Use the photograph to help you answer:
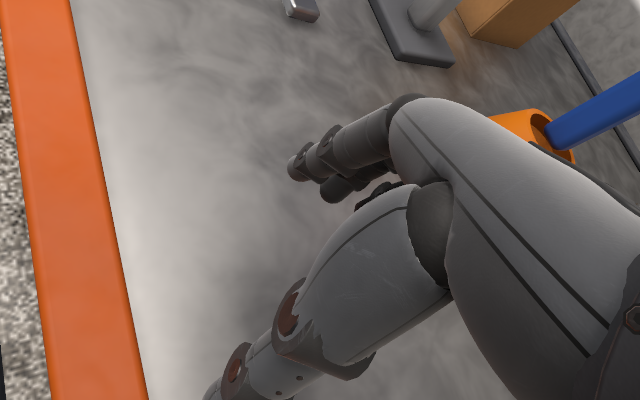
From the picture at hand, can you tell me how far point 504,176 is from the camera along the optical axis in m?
0.076

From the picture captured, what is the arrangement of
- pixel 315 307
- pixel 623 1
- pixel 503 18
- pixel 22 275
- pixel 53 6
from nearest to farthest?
pixel 315 307 < pixel 53 6 < pixel 503 18 < pixel 22 275 < pixel 623 1

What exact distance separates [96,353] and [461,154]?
0.648 ft

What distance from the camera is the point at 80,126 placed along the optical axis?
0.237m

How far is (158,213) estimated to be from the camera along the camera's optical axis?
253 millimetres

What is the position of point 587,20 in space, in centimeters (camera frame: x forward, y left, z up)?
(166.8, -112.4, 75.4)

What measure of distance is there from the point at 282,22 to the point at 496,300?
0.392 meters

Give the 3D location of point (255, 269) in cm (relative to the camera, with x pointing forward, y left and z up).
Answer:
(27.3, 4.4, -4.8)

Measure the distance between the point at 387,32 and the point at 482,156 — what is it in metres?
0.447

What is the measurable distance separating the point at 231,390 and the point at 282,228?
0.179 m

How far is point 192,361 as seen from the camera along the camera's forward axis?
0.749ft

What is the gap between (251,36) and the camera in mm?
366

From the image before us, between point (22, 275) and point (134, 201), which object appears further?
point (22, 275)

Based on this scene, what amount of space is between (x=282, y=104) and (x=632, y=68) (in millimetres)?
1807

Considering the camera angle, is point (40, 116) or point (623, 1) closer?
point (40, 116)

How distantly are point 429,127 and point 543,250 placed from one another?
0.169 feet

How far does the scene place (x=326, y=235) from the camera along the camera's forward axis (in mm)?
317

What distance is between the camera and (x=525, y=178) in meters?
0.074

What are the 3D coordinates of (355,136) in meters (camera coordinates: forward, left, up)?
(0.153, -0.014, 0.024)

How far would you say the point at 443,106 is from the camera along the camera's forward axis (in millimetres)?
112

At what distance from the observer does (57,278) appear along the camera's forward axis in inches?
7.88

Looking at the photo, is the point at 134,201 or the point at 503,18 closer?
the point at 134,201

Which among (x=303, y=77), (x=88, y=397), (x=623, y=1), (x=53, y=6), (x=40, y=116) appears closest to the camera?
(x=88, y=397)
